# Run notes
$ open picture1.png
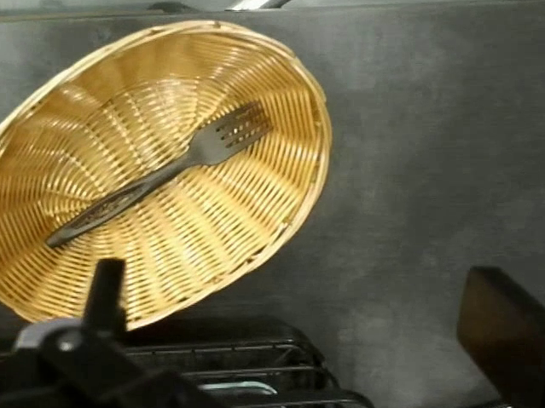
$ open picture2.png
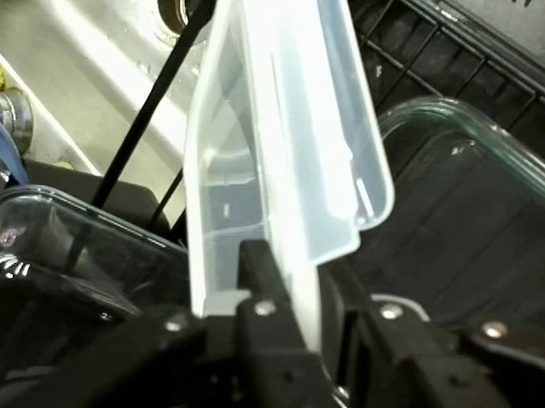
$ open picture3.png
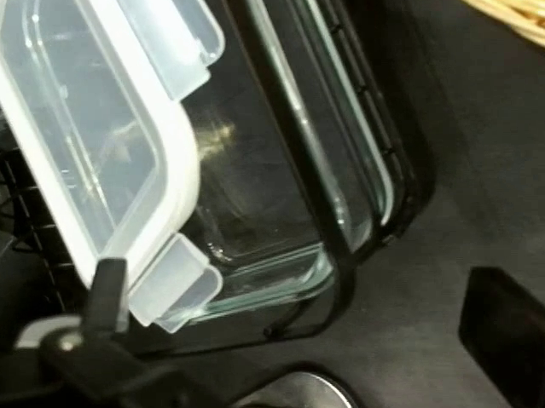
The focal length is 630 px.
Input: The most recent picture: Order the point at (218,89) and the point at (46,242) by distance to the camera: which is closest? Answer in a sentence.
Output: The point at (218,89) is closer to the camera.
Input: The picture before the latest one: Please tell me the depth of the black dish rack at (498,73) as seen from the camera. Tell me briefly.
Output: Close to 12 inches.
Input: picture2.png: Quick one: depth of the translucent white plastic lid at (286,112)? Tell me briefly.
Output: Approximately 7 inches.
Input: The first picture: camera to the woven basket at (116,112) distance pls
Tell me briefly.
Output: Depth: 15 inches.
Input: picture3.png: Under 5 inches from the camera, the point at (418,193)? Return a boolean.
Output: false
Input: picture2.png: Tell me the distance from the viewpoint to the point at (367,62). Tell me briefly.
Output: Roughly 13 inches from the viewpoint.
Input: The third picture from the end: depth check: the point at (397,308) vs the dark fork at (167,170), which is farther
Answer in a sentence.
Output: The point at (397,308) is more distant.
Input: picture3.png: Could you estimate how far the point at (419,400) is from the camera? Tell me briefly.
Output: About 13 inches from the camera.
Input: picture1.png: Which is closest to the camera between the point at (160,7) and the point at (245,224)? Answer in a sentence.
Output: The point at (245,224) is closest.
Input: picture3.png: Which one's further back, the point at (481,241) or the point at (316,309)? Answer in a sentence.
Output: The point at (481,241) sits farther back.
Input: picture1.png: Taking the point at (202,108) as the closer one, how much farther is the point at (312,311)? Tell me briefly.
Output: Estimated 3 inches.
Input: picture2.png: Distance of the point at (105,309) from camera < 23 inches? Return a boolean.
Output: true
